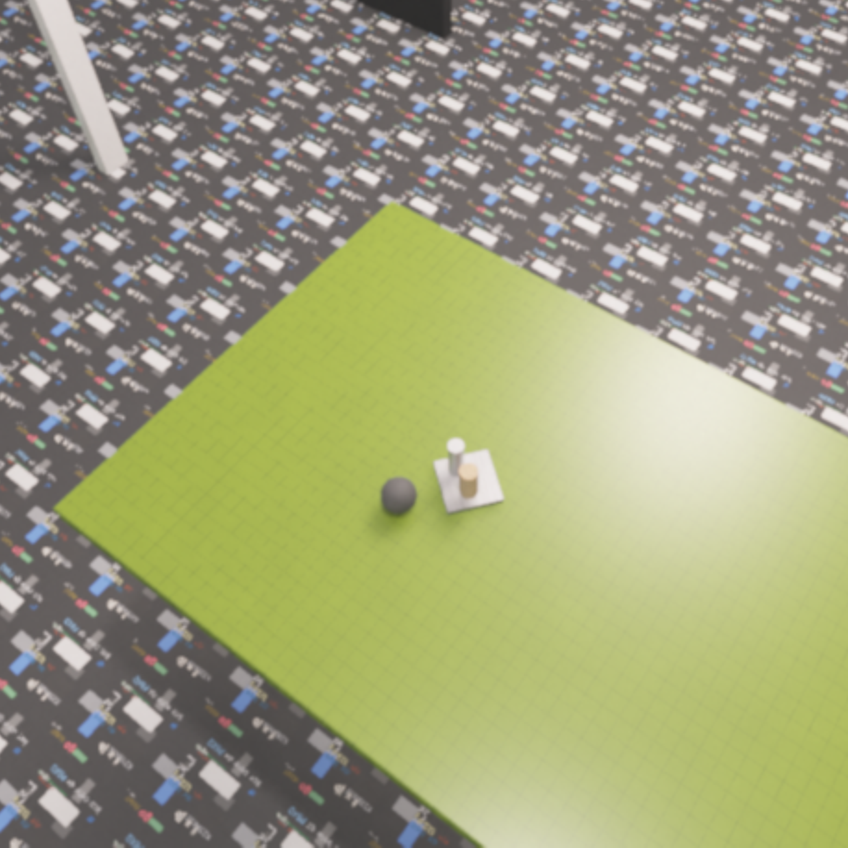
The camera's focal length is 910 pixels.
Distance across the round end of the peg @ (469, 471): 2.2 centimetres
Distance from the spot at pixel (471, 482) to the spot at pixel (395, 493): 8.7 centimetres
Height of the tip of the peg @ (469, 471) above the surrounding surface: 4.6 centimetres
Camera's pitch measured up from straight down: 33 deg
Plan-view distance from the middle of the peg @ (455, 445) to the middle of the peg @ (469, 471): 3.2 centimetres
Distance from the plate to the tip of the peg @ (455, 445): 5.5 centimetres
